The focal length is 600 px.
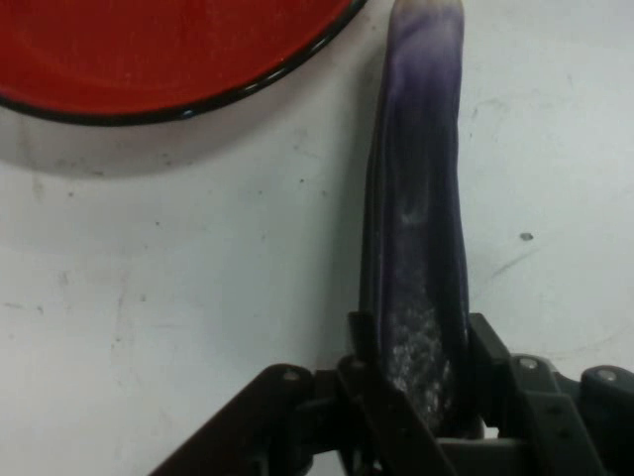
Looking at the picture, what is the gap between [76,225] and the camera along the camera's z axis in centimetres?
26.2

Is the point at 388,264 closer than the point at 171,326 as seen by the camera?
Yes

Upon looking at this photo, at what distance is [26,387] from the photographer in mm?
250

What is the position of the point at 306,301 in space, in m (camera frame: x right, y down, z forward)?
(-0.005, 0.027, 0.248)

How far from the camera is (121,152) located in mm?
266

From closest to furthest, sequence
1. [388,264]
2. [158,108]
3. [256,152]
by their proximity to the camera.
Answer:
[388,264] < [158,108] < [256,152]

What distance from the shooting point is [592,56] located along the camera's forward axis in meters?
0.261

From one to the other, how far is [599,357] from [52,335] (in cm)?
22.2

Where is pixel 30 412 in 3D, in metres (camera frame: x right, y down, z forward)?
(-0.118, 0.072, 0.248)

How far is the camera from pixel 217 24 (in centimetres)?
26.6

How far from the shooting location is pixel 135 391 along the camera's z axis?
0.246 m

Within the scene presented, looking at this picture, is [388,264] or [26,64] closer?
[388,264]

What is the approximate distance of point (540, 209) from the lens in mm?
250

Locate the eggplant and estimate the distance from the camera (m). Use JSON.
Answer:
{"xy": [416, 228], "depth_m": 0.187}

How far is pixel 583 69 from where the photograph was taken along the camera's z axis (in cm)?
26.0

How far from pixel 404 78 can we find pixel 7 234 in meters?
0.182

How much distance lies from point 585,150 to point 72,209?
22.1 centimetres

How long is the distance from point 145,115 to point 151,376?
0.105 meters
